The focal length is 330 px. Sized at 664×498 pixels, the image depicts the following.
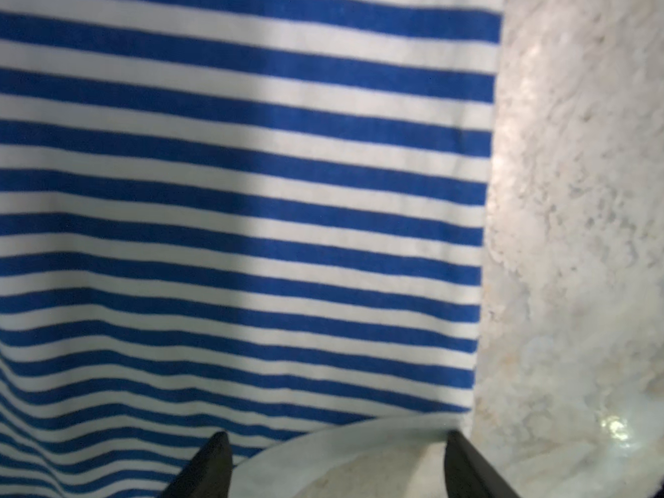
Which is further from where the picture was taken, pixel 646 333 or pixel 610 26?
pixel 646 333

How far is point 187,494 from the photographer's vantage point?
0.224 ft

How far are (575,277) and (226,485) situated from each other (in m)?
0.104

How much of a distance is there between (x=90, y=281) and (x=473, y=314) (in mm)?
102

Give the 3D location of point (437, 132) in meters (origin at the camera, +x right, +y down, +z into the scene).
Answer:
(0.023, -0.023, 0.072)

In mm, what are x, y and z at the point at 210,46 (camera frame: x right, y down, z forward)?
(-24, -38, 69)

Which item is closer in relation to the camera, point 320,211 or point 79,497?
point 320,211

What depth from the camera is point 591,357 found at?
0.091 meters

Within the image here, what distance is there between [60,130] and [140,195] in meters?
0.020

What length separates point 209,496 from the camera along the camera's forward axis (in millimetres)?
75

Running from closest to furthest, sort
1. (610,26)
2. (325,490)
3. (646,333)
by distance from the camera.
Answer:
(610,26) < (646,333) < (325,490)

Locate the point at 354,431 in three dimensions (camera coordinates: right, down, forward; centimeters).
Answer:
(0.7, 5.4, 10.5)

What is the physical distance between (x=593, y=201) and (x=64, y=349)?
14.4 cm

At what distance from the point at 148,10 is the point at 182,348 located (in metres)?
0.077

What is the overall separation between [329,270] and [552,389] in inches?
2.90

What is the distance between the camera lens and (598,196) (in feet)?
0.250

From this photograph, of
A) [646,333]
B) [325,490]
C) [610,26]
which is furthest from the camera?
[325,490]

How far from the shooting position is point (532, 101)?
7.0cm

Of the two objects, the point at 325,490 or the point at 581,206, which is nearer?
the point at 581,206

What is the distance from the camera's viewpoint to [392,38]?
0.066 metres

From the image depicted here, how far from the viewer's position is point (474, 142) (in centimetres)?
7.2

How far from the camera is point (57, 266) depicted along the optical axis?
0.291 ft

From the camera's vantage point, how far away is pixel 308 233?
0.082m
